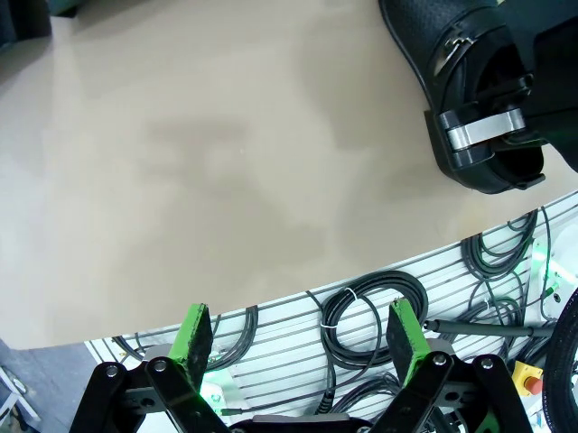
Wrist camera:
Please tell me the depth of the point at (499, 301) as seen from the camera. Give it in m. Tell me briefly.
The point at (499, 301) lies at roughly 0.527 m from the camera.
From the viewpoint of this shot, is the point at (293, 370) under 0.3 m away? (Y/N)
N.
